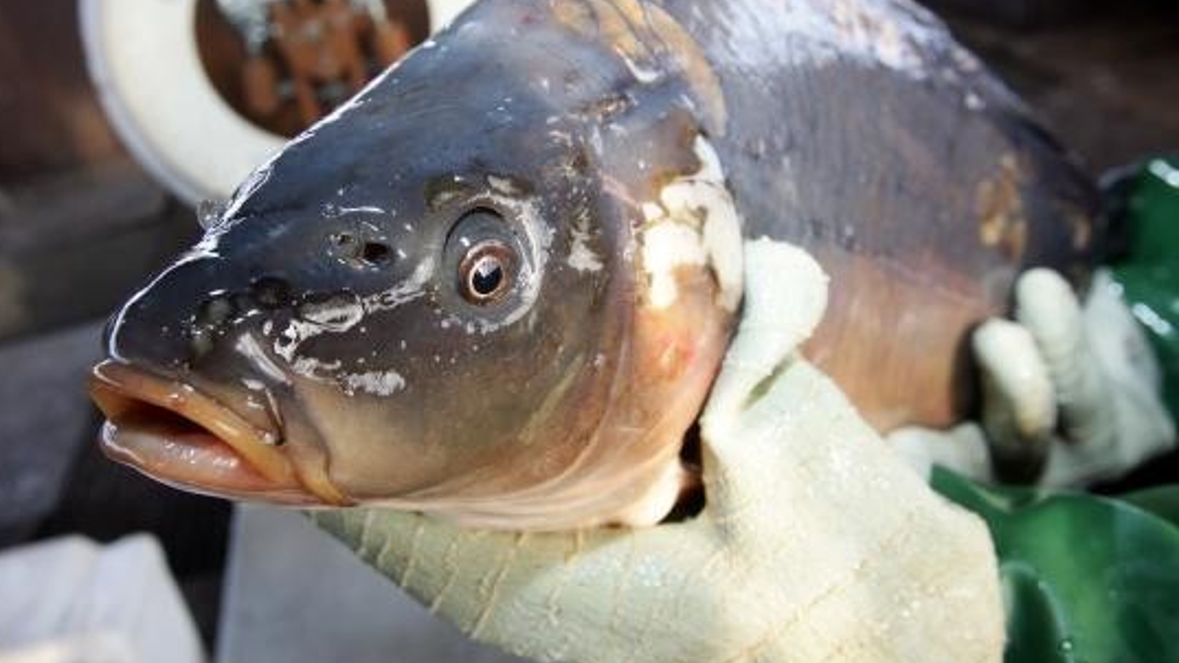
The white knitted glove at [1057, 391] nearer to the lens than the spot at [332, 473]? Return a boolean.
false
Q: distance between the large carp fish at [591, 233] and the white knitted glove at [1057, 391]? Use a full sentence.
The white knitted glove at [1057, 391] lies at a distance from the large carp fish at [591, 233] of about 26.8 centimeters.
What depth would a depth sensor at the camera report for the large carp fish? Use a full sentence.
From the lens, the large carp fish is about 40.6 centimeters away.
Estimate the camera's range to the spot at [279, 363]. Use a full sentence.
The z-distance from the camera to the spot at [279, 363] is 35.3 centimeters.
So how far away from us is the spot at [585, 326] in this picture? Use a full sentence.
The photo places the spot at [585, 326] at a depth of 40.1 centimeters.
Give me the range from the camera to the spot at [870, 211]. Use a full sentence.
The spot at [870, 211] sits 51.7 centimeters from the camera.
